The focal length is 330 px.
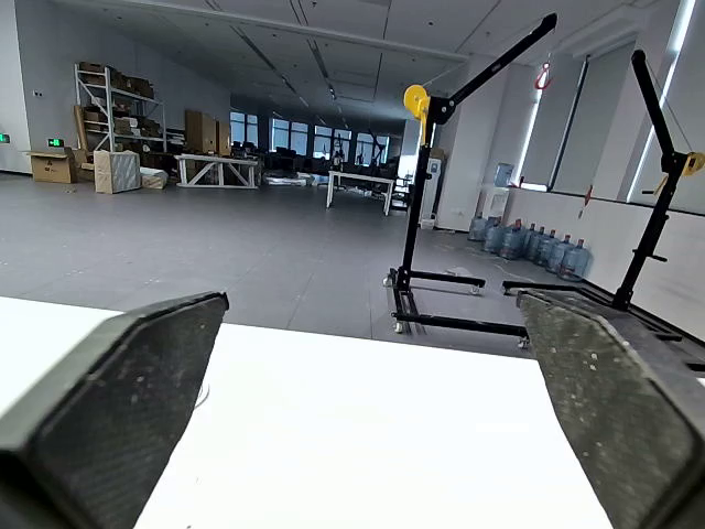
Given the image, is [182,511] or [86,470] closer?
[86,470]

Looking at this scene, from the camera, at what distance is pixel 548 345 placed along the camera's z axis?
8.2 centimetres

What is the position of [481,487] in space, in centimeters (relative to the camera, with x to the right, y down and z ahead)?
(8.8, 15.4, 25.0)

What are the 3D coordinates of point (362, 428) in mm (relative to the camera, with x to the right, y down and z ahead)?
(-1, 128, 290)

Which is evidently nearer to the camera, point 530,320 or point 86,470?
point 86,470

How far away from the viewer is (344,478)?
24.3 cm

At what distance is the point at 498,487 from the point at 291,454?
158 millimetres

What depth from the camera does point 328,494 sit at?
0.755ft

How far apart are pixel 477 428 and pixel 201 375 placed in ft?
0.96

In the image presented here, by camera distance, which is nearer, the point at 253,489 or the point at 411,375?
the point at 253,489

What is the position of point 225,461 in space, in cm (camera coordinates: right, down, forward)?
(-10.1, 13.1, 24.4)

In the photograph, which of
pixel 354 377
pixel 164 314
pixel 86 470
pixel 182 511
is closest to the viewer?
pixel 86 470

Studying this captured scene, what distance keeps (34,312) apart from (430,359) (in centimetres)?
48.0

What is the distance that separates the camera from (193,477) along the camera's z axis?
22.9 cm

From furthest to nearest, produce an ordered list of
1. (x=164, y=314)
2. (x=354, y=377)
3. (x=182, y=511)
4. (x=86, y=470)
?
(x=354, y=377) > (x=182, y=511) > (x=164, y=314) > (x=86, y=470)

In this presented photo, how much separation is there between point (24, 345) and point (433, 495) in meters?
0.42

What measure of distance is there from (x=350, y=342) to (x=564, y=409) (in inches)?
14.12

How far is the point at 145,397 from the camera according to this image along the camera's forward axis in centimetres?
6.3

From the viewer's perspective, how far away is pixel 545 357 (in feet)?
0.27

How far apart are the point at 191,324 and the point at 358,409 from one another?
0.855ft

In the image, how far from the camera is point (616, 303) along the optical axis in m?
1.99

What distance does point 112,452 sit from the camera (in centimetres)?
5.4

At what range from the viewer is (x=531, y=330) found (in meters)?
0.09
